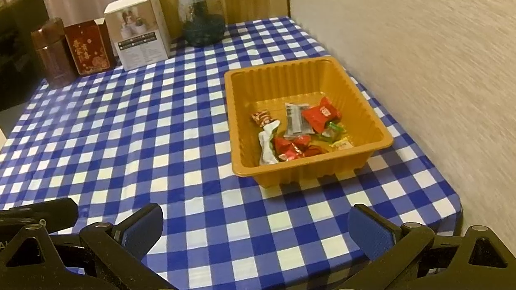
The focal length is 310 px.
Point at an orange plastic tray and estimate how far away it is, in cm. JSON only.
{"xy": [260, 88], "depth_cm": 58.5}
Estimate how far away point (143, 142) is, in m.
0.55
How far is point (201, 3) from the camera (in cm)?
76.0
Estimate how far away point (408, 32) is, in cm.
41.1
